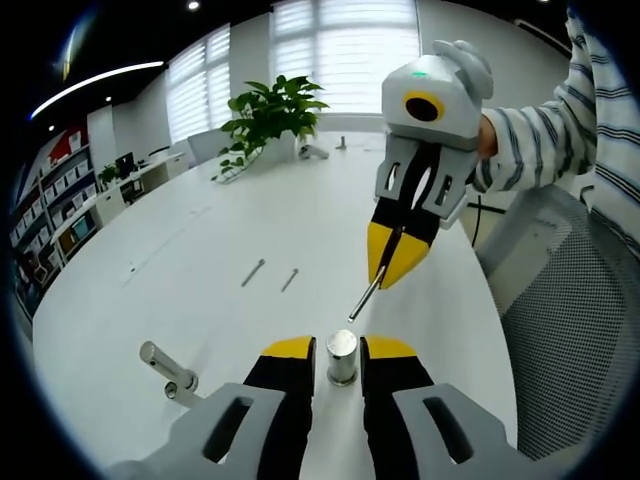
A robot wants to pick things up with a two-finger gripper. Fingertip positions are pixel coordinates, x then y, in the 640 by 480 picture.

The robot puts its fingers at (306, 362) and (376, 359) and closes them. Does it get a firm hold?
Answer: Yes

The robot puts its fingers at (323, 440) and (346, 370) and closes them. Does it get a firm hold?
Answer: No

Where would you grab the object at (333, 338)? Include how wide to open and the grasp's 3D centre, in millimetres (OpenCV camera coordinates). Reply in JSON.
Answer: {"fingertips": [[313, 361], [369, 361]], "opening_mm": 40, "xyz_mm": [5, 85, 137]}

